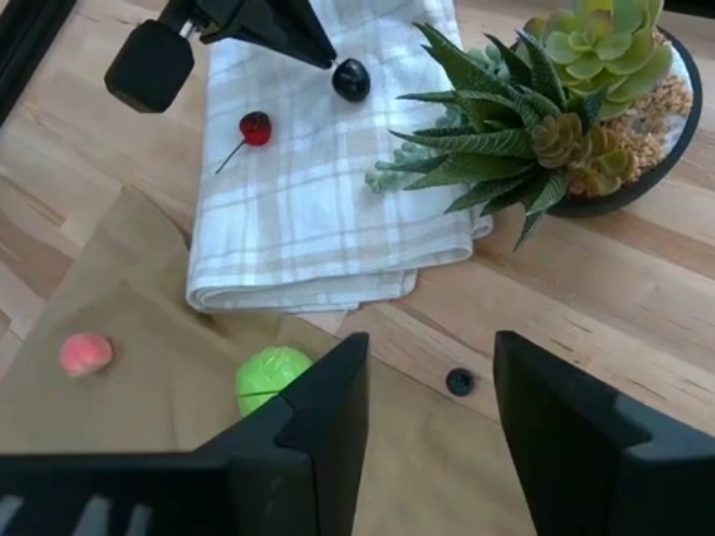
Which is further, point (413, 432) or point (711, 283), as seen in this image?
point (413, 432)

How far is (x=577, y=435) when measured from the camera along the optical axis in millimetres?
66

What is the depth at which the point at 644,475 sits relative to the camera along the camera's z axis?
0.169 ft

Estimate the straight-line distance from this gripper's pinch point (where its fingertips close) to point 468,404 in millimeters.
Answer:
175

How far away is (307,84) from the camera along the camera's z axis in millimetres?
347

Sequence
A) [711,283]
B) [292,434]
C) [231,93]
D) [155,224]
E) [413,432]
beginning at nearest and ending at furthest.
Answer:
[292,434] < [711,283] < [413,432] < [231,93] < [155,224]

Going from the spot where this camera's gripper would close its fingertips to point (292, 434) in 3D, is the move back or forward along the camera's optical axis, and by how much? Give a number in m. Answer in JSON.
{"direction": "back", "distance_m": 0.045}

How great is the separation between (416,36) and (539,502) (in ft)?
1.012

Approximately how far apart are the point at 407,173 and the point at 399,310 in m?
0.084

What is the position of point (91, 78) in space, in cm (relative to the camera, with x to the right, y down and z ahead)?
(-26.1, -18.7, 49.3)

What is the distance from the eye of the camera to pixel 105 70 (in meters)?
0.487

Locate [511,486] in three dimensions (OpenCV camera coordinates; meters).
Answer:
(0.081, 0.114, 0.247)

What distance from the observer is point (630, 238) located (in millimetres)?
252

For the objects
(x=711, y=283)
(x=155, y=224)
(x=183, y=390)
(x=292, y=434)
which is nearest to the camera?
(x=292, y=434)

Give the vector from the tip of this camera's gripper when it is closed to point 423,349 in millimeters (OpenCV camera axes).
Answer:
(22, 29, 178)

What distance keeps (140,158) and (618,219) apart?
381 mm

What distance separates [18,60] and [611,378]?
0.633 m

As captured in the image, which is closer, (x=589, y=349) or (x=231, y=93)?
(x=589, y=349)

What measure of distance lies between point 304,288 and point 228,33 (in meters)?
0.154

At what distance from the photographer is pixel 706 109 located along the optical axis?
25.0 centimetres

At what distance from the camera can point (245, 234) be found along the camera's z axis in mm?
334

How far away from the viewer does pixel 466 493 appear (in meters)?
0.256

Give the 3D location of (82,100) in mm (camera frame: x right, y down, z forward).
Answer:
(-268, -164, 490)

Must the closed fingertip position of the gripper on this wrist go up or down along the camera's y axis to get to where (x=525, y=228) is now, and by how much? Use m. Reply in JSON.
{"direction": "up", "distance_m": 0.035}

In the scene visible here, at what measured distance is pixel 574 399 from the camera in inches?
2.76

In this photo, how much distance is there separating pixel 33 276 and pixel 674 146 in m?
0.500

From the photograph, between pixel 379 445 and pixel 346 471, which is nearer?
pixel 346 471
